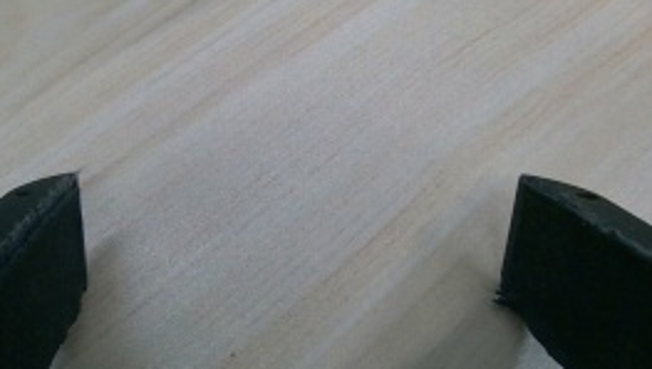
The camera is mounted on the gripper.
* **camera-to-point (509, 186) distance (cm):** 12.3
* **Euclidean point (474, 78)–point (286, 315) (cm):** 7.4
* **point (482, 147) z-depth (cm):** 12.6
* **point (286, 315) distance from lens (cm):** 10.4
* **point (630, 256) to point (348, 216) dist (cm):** 5.3
